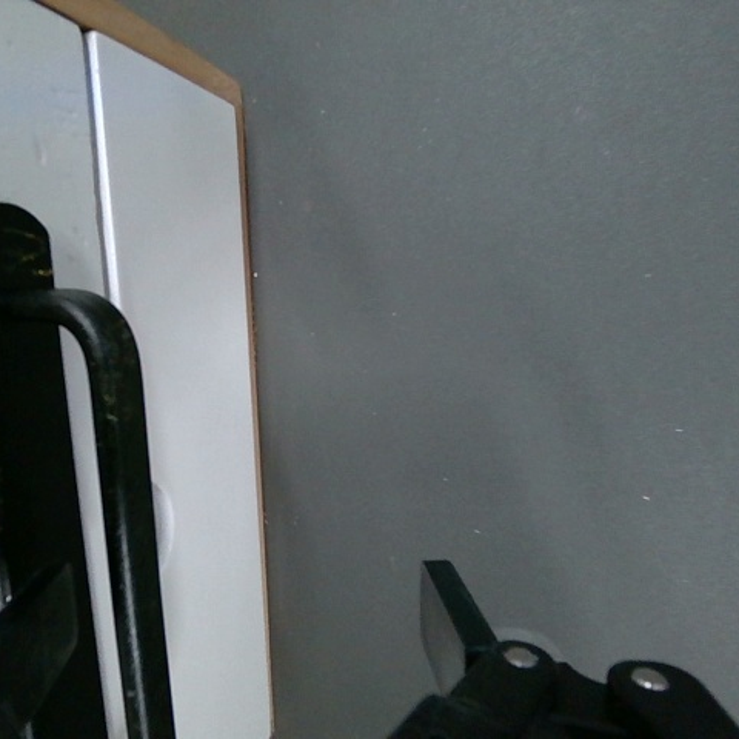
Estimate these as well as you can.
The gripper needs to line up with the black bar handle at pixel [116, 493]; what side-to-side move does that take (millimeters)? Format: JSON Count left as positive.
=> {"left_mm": 30}
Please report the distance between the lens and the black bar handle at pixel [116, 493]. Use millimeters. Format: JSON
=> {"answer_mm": 140}
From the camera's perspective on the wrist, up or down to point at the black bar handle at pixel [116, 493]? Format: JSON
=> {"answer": "up"}
